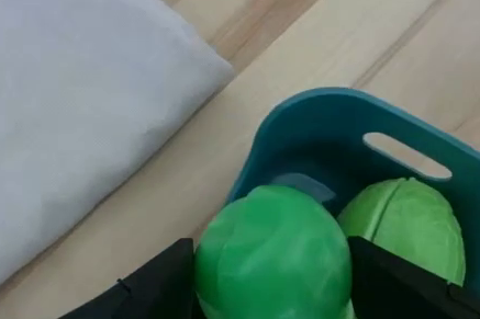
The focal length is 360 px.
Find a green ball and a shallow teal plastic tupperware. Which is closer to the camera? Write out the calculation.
Green ball: pixel (271, 255), depth ≈ 8.0 cm
Shallow teal plastic tupperware: pixel (311, 156), depth ≈ 14.8 cm
Compare the depths: 8.0 < 14.8
Closer to the camera: green ball
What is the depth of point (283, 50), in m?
0.17
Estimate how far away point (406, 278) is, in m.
0.07
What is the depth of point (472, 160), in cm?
10.8
